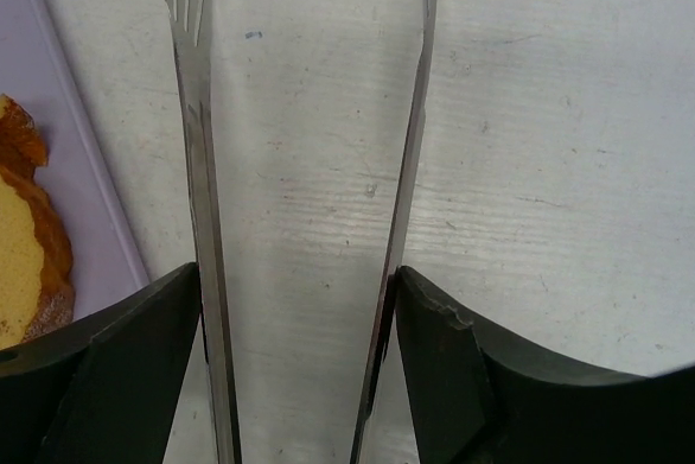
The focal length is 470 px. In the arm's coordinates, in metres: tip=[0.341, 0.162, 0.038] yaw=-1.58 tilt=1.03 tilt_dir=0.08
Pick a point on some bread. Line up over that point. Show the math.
Bread: at (5, 293)
Where the gripper would land: (307, 279)
Offset right in the picture: about -0.100 m
Offset up in the picture: about -0.007 m
Picture right, in the arm's axes = (cos(yaw), sin(yaw)) = (cos(-1.58), sin(-1.58)) = (-0.009, -1.000)
Picture up, in the arm's axes = (-sin(yaw), cos(yaw)) = (1.000, -0.009)
Move = offset right * picture right + offset up * picture up = -0.100 * (-0.009, -1.000) + (-0.007) * (1.000, -0.009) = (-0.006, 0.100) m
Goal = tip + move = (0.341, 0.162) + (-0.006, 0.100) = (0.335, 0.262) m
Distance to move = sqrt((-0.006)^2 + 0.100^2) = 0.100 m
Lined up already (within 0.02 m)? 0.100 >= 0.02, so no
